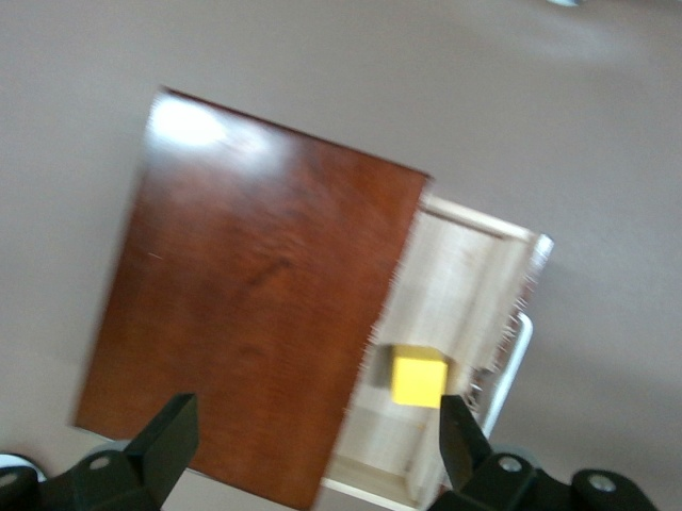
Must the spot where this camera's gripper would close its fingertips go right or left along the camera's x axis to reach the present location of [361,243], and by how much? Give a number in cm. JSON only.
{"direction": "right", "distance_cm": 2.6}

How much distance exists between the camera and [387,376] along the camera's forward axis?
0.479m

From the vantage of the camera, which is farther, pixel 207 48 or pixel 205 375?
pixel 207 48

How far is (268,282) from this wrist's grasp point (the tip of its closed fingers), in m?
0.228

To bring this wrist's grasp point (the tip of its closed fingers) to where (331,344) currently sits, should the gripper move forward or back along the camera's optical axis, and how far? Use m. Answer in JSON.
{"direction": "forward", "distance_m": 0.216}

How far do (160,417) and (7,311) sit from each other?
68.4 centimetres

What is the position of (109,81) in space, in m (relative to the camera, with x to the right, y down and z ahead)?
(-0.340, -0.259, 0.593)

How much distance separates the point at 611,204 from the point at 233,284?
506mm

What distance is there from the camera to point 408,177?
363 mm

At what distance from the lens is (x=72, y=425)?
0.409 metres

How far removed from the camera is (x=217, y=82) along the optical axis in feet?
1.907

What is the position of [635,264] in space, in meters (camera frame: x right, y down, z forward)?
(0.399, 0.006, 0.561)

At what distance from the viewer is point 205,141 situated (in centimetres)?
37.5

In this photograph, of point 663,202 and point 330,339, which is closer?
point 330,339

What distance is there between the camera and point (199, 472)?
15.75 inches

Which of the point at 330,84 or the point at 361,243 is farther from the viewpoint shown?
the point at 330,84

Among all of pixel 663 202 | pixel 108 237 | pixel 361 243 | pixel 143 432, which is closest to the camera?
pixel 143 432

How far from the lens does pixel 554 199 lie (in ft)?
1.843

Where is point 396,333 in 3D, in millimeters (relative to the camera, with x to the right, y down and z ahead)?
(60, 84, 474)

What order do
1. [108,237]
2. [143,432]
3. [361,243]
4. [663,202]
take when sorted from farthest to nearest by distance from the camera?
[108,237]
[663,202]
[361,243]
[143,432]

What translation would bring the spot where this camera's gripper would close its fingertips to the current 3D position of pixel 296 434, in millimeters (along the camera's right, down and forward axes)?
(-35, 103, 224)

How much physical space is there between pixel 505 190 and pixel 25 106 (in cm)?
70.6

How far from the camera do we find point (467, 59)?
0.555m

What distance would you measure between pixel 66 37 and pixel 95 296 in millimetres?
378

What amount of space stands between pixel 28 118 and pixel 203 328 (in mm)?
484

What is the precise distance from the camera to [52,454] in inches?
25.52

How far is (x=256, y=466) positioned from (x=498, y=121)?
0.513 metres
